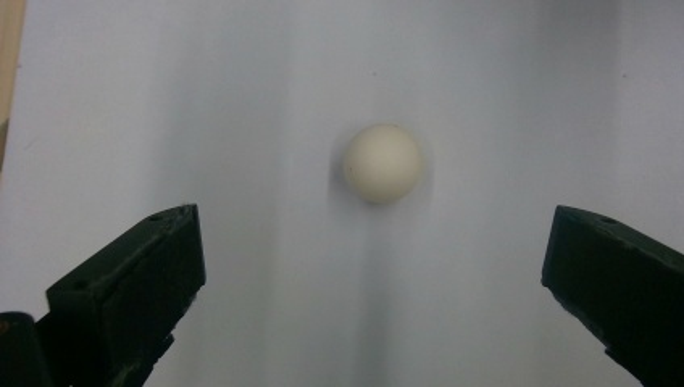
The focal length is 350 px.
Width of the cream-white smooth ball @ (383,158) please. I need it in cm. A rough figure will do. about 4 centimeters
